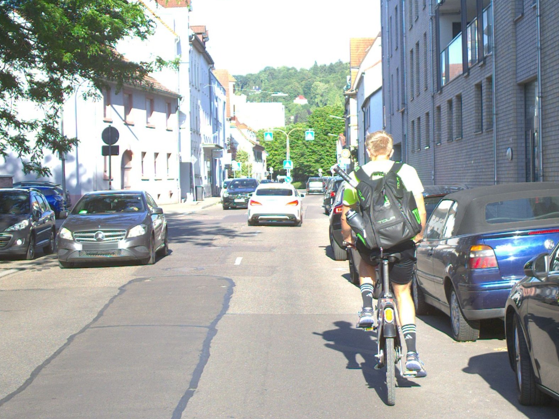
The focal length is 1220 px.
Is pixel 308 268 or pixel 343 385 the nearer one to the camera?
pixel 343 385

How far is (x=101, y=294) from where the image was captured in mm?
17204

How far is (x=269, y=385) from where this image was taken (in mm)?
9188

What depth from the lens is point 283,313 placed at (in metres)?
14.4

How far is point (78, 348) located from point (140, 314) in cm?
254

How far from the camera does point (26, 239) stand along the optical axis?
25247 mm

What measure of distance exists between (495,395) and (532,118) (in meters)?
17.6

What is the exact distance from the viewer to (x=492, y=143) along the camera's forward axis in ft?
99.5

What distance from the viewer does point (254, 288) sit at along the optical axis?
688 inches

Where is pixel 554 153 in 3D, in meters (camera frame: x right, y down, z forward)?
(5.05, -1.02, 22.37)

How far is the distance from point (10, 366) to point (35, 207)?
16059 millimetres

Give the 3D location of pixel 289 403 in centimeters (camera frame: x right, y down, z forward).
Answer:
(7, 134, 844)

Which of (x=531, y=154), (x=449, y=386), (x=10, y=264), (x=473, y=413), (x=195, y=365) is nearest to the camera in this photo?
(x=473, y=413)

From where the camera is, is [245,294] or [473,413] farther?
[245,294]

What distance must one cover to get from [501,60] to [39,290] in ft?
47.7

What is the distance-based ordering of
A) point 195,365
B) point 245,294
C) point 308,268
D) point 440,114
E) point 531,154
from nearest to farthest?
1. point 195,365
2. point 245,294
3. point 308,268
4. point 531,154
5. point 440,114

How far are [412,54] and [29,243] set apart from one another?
108 feet

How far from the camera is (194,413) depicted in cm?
818

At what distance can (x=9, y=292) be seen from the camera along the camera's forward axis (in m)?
18.0

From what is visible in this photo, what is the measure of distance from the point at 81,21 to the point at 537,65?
908 centimetres

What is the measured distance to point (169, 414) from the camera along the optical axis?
26.7 feet

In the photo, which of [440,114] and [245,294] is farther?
[440,114]

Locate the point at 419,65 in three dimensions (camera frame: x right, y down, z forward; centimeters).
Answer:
(578, -593, 5044)
